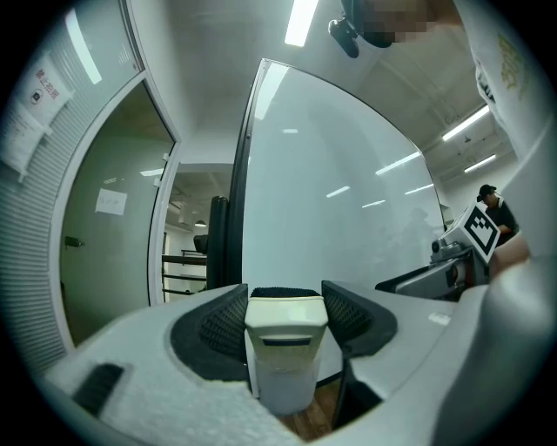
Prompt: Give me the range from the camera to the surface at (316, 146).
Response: 9.1 inches

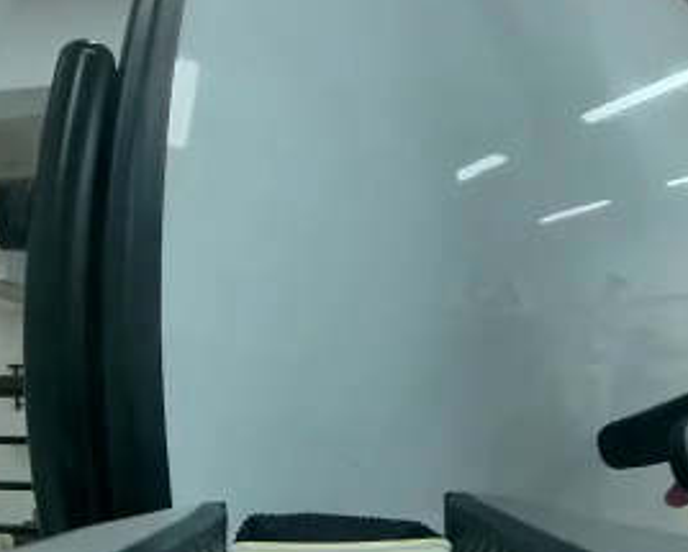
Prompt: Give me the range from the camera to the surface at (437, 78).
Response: 7.1 inches

